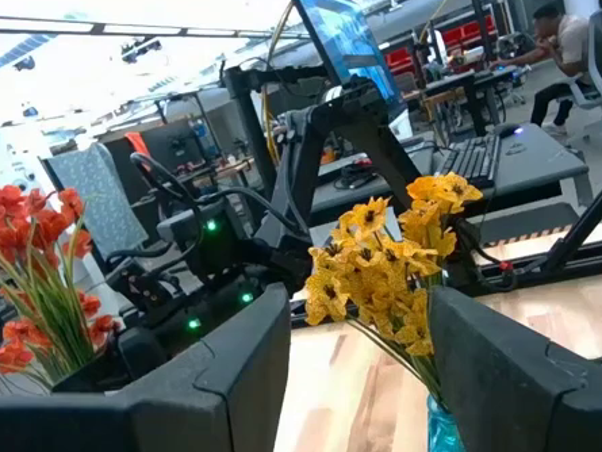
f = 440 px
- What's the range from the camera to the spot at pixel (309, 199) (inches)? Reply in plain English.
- Close to 20.4 inches.
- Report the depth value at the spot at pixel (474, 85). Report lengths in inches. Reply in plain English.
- It's 137.3 inches away.
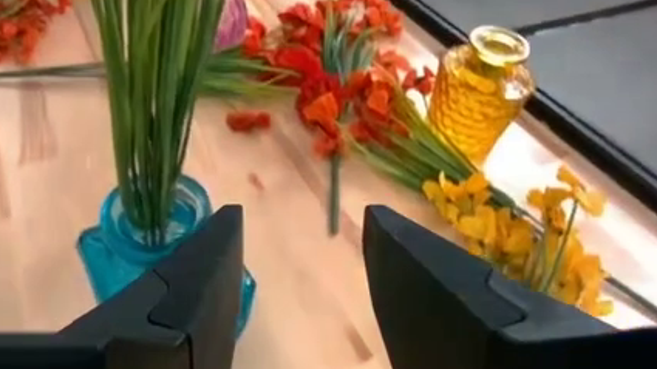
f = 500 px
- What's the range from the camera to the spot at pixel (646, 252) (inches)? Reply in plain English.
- Close to 15.9 inches.
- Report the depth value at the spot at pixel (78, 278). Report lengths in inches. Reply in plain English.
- It's 12.1 inches away.
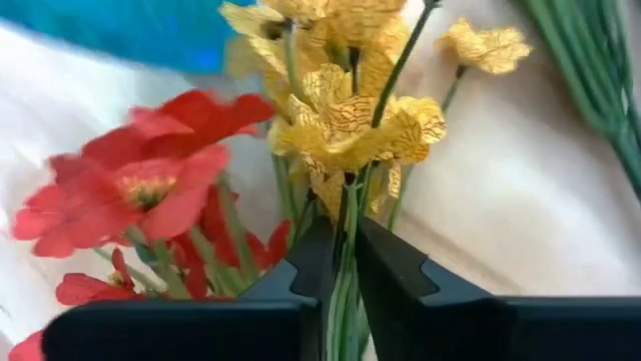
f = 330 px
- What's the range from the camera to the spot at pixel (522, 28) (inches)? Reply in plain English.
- Close to 4.8 inches.
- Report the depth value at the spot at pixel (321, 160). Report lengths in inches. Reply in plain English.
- It's 3.5 inches away.
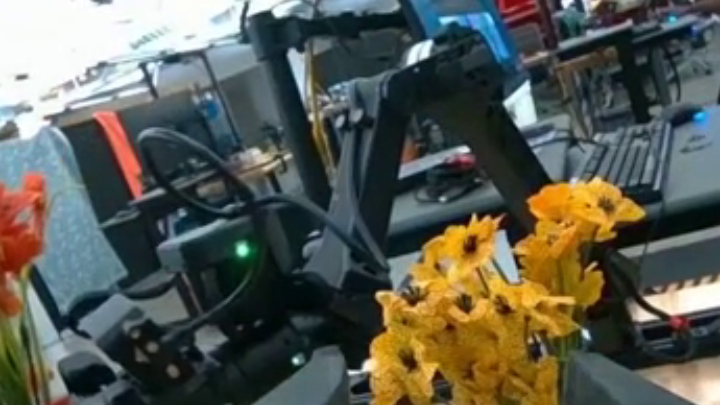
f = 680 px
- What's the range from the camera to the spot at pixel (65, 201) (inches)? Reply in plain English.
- Close to 220.9 inches.
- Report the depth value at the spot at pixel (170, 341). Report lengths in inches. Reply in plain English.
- It's 15.9 inches away.
